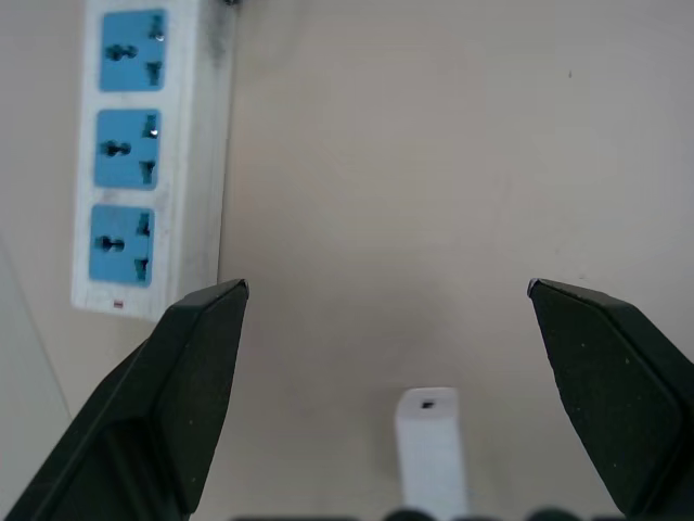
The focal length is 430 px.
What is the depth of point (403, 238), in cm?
19.9
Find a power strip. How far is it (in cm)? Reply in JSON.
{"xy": [157, 54], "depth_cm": 18.5}
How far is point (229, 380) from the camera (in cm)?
9.1
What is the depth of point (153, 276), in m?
0.20
